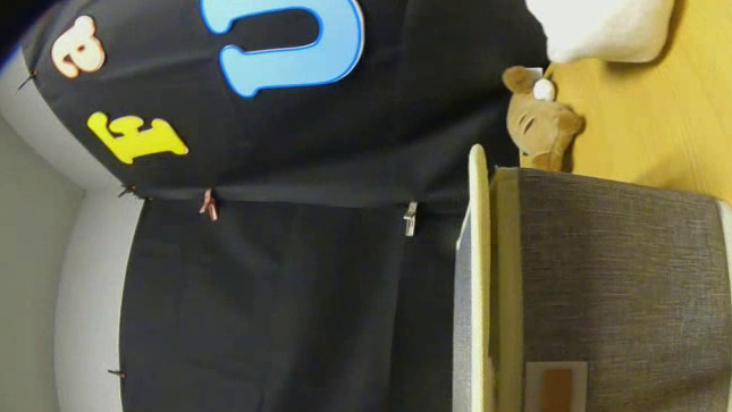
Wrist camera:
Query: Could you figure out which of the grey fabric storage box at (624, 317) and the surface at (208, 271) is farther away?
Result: The surface at (208, 271).
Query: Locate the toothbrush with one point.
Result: No toothbrush in view.
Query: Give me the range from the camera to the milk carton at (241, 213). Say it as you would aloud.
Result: Milk carton not found.
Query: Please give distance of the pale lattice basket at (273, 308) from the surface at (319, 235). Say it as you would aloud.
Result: Can't see any pale lattice basket.
